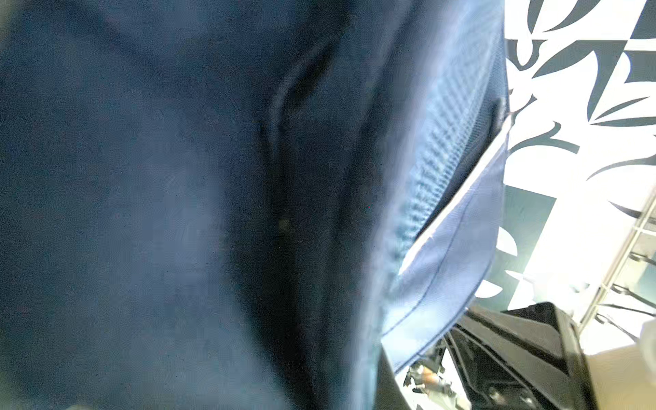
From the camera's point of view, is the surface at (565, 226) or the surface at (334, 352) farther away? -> The surface at (565, 226)
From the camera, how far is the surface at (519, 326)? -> 152 mm
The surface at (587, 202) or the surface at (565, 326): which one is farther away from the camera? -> The surface at (587, 202)
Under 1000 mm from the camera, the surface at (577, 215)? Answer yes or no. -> Yes
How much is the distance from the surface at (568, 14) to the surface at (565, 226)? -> 457 mm
